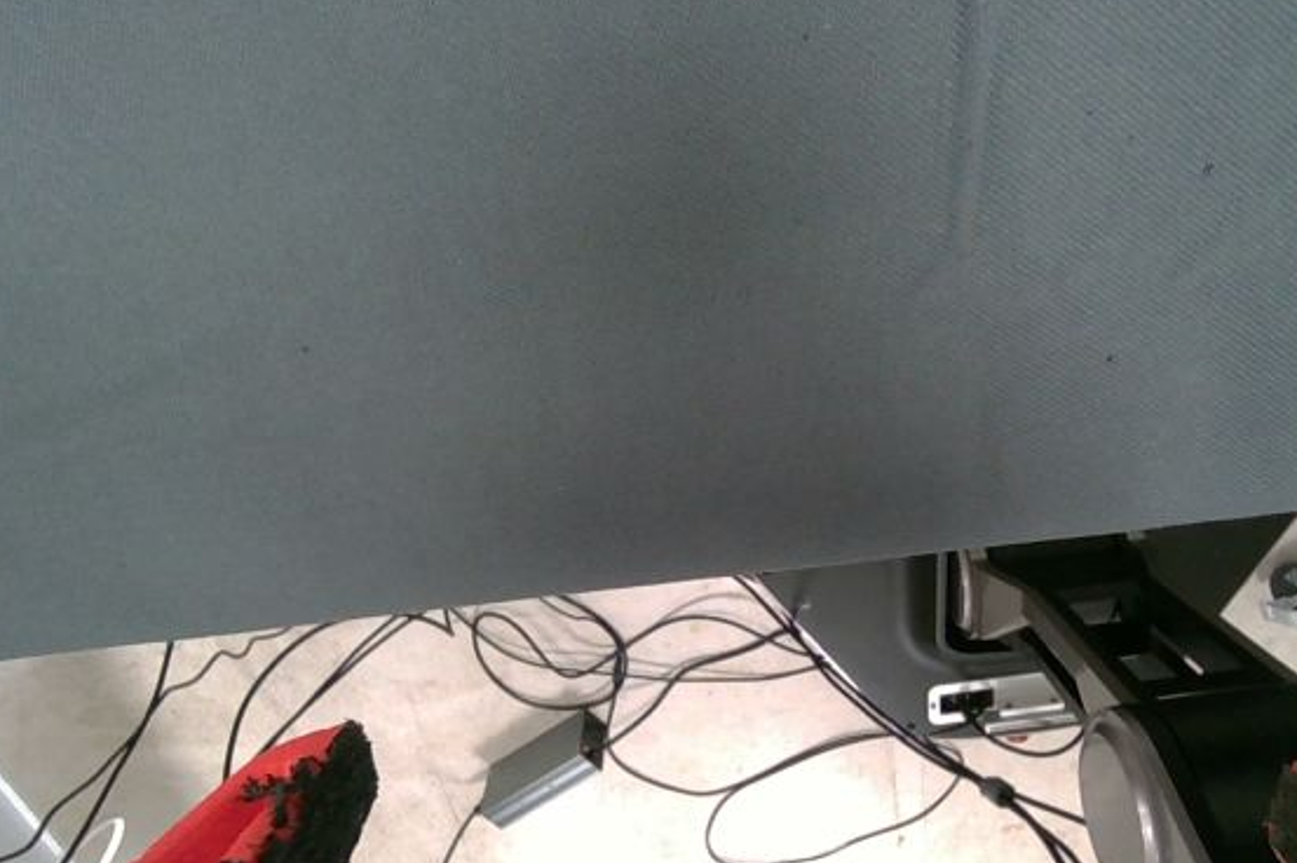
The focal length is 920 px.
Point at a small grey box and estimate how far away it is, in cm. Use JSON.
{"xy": [564, 753], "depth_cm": 135.0}
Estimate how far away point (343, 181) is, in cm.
15.7
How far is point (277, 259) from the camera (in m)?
0.163
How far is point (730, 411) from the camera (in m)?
0.186
